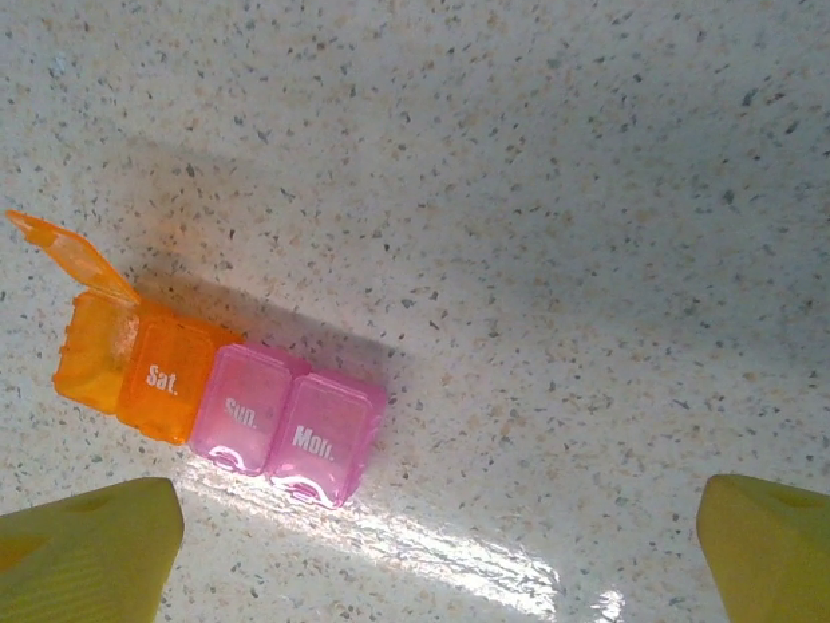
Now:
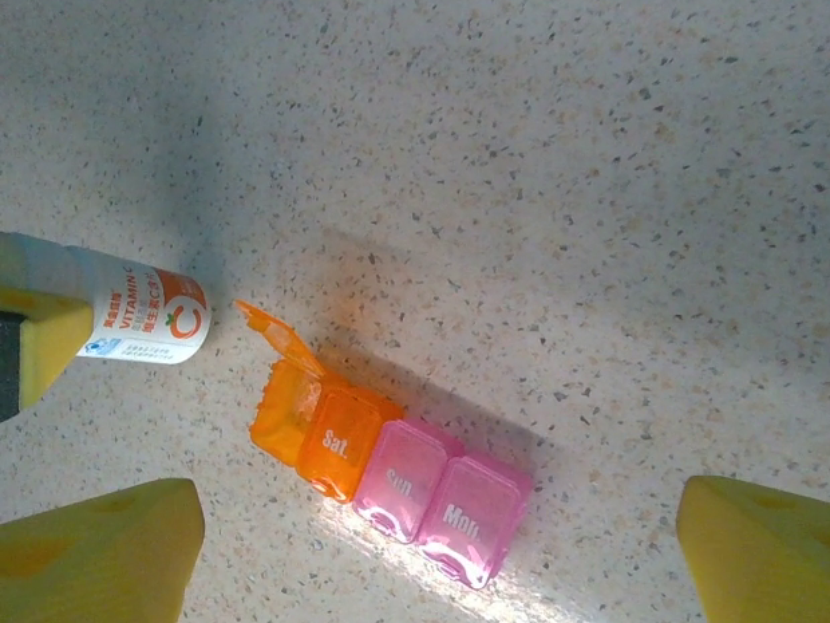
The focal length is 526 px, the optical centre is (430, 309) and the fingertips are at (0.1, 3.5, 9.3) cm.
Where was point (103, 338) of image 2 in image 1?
out of view
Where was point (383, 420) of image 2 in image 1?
[216, 346]
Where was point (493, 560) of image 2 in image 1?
[349, 478]
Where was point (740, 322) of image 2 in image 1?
[574, 212]
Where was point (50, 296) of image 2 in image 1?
out of view
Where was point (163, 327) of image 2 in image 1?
out of view
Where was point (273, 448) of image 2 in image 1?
[88, 397]
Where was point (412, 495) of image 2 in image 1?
[257, 423]
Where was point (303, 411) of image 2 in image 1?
[123, 353]
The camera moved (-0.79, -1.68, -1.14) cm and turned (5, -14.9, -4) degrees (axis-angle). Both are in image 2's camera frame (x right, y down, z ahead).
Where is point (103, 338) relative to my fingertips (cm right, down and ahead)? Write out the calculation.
In image 1: out of view, so can't triangulate
Estimated depth ≈ 19.8 cm
Right of the camera ≈ -12.5 cm
Down from the camera ≈ 1.1 cm
From the fingertips = (right, down, depth) - fingertips = (-12.5, 1.1, 19.8) - (0.1, 3.5, 9.3) = (-12.6, -2.4, 10.5) cm
Would the fingertips close on that exact spot? no
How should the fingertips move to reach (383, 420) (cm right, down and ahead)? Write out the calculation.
In image 1: (216, 346)
Lens distortion: small
Corrected for the turn = (216, 346) rotated by (-5, 14.9, 4) degrees = (359, 379)
Parallax in y = 379 - 420 = -41 px
Pixels from centre = 379 - 309 = 70 px
Depth = (focal length × move down - pixels from centre × move ahead) / parallax = (526 × (-1.68) - 70 × (-1.14)) / (-41) = (-883.68 - (-79.8)) / (-41) = -803.88 / (-41) = 19.6 cm
Right of the camera = (x - centre x) × depth / focal length = (383 - 430) × 19.6 / 526 = -1.8 cm
Down from the camera = (y - centre y) × depth / focal length = (420 - 309) × 19.6 / 526 = 4.1 cm
From the fingertips = (right, down, depth) - fingertips = (-1.8, 4.1, 19.6) - (0.1, 3.5, 9.3) = (-1.9, 0.6, 10.3) cm
Would the fingertips close on that exact spot? no
